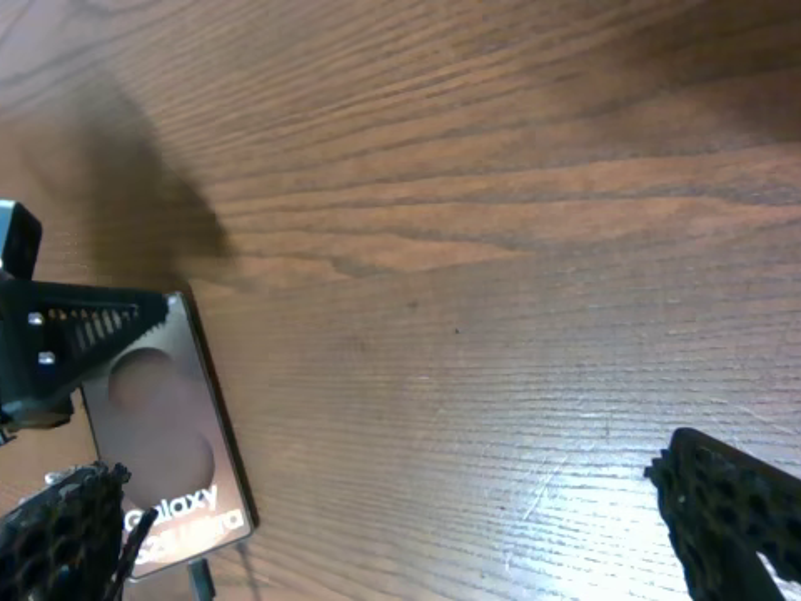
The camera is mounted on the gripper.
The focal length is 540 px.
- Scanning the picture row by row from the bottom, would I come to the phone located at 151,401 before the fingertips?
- No.
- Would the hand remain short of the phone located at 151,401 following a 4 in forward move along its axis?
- Yes.
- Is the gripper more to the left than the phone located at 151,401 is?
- No.
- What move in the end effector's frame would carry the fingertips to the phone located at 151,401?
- Left by 5.7 in, then down by 5.3 in, then forward by 8.6 in.
